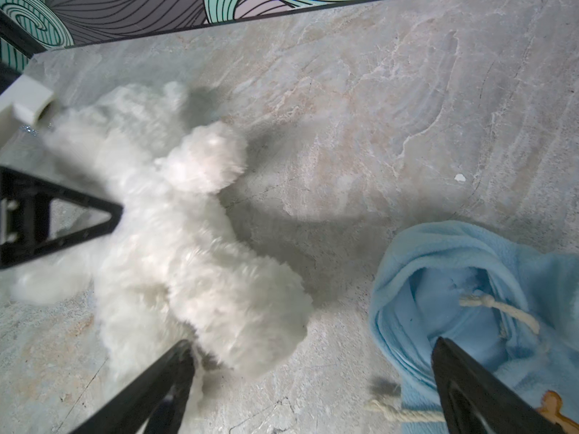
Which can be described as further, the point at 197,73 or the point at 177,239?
the point at 197,73

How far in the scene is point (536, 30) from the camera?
0.23 meters

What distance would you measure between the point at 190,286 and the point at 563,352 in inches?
9.62

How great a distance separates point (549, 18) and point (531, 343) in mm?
311

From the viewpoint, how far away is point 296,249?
0.23 meters

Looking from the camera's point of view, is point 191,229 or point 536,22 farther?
point 536,22

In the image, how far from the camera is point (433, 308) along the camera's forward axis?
0.17m

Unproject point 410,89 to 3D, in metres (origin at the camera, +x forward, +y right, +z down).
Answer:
(0.252, 0.133, -0.130)

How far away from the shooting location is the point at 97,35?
53.0 centimetres

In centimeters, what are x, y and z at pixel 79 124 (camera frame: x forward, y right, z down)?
(24.3, -19.1, -8.0)

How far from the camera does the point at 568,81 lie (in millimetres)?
202

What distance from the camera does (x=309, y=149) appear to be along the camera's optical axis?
0.27 m

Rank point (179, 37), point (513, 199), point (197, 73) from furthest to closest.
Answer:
point (179, 37) → point (197, 73) → point (513, 199)

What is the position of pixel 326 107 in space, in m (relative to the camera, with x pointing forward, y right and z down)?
(0.279, 0.045, -0.119)

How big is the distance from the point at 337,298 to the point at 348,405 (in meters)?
0.07

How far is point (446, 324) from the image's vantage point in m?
0.17

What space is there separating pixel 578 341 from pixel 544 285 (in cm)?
3.1

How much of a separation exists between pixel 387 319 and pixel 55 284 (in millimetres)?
297

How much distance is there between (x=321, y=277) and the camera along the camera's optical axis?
21.5cm

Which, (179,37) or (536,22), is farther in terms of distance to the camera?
(179,37)

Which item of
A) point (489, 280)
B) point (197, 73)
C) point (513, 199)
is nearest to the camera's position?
point (489, 280)

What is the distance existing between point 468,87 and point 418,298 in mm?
209

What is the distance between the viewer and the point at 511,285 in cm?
13.8
